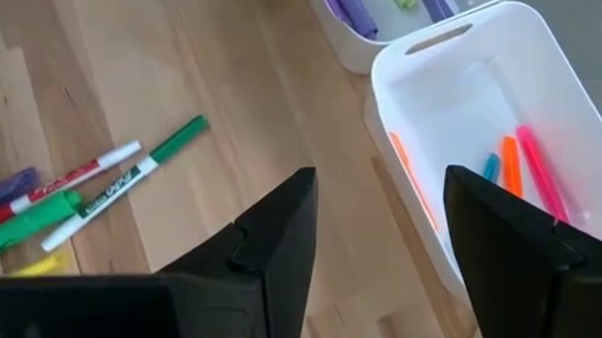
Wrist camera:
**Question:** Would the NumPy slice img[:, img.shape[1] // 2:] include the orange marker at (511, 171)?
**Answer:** yes

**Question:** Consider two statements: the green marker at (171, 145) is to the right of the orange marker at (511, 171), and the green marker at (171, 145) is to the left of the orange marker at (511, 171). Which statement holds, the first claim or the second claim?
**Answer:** the second claim

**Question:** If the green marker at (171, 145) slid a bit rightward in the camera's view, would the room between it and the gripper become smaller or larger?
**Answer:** smaller

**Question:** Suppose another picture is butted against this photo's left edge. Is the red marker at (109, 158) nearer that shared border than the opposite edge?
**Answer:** yes

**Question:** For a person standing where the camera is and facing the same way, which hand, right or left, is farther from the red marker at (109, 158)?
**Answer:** right

